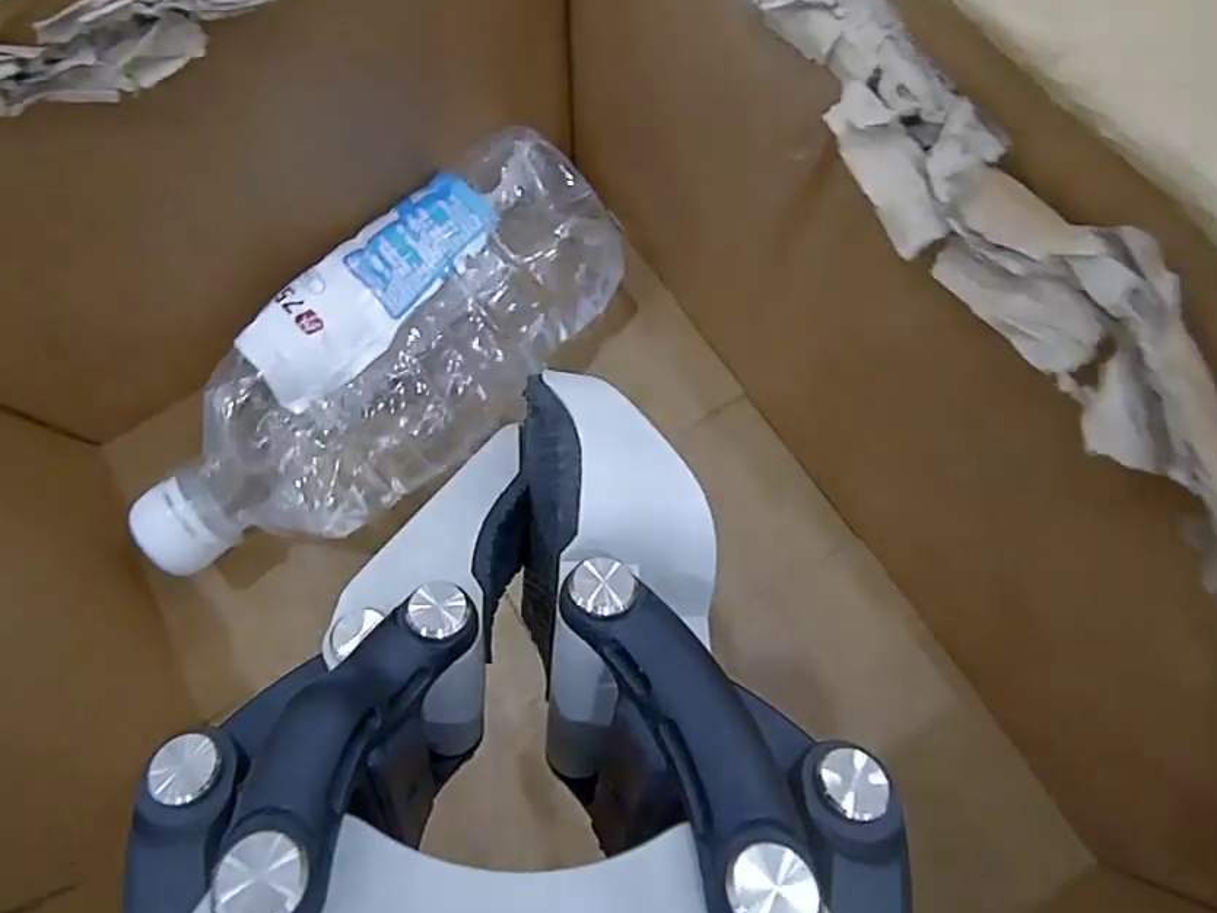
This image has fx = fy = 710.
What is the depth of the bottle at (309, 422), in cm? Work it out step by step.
Real size ≈ 18.0 cm
Edges: (142, 548), (601, 204)
Apparent size = √((601 − 142)² + (548 − 204)²) = 574 px
Depth = focal length × real size ÷ apparent size = 710 × 18.0 ÷ 574 = 22.3 cm
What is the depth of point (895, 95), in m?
0.11
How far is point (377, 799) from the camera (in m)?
0.08
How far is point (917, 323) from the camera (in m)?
0.15
